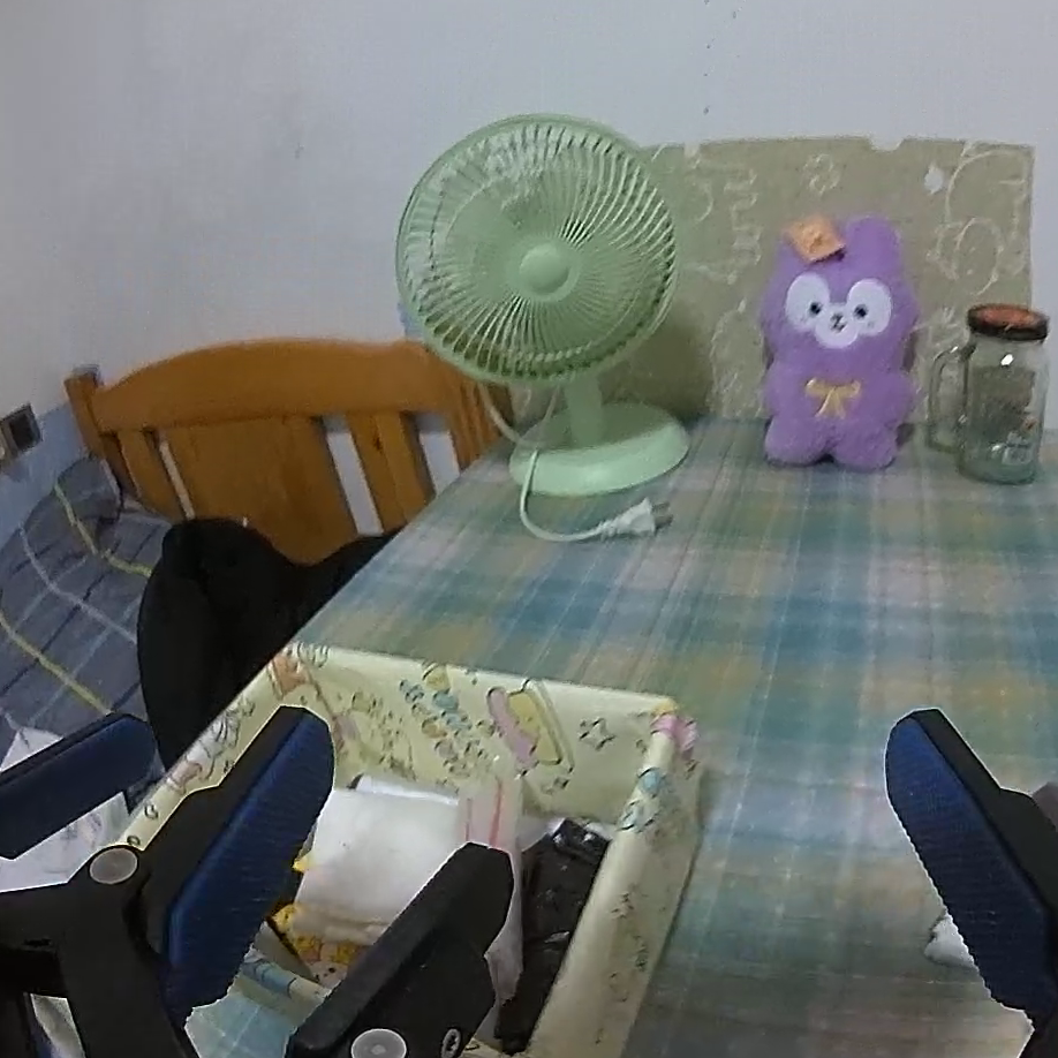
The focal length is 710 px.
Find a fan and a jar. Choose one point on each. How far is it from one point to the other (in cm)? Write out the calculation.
Fan: at (533, 243), depth ≈ 47.9 cm
Jar: at (988, 388), depth ≈ 50.9 cm
Offset across the image ≈ 37.2 cm
Depth offset = 50.9 − 47.9 = 3.0 cm
Straight-line distance = √(offset across the image² + depth offset²) = √(37.2² + 3.0²) = 37.3 cm
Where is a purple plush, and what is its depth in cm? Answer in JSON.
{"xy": [840, 316], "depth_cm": 55.7}
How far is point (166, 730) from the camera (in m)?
0.736
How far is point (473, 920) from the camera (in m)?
0.096
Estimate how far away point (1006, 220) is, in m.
0.530
